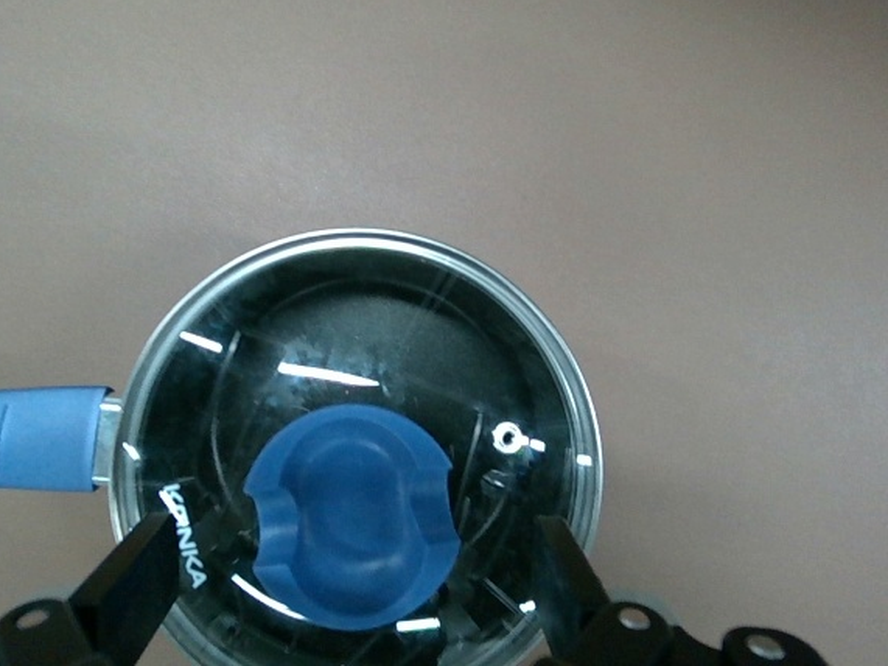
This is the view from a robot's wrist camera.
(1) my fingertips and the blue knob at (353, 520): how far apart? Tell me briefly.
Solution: From the end effector fingertips to the blue knob at (353, 520) it is 2 mm.
